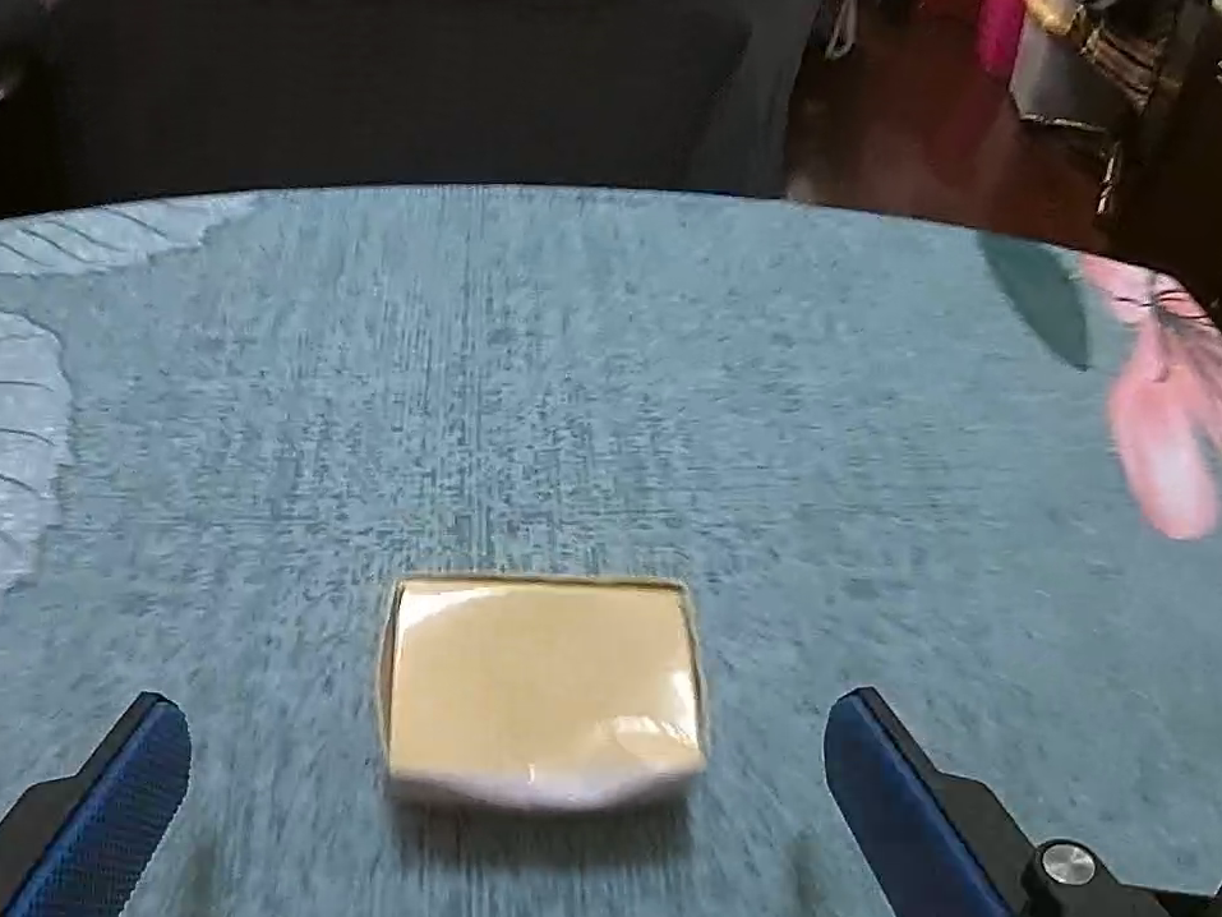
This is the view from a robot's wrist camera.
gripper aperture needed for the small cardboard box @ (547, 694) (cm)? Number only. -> 5.2
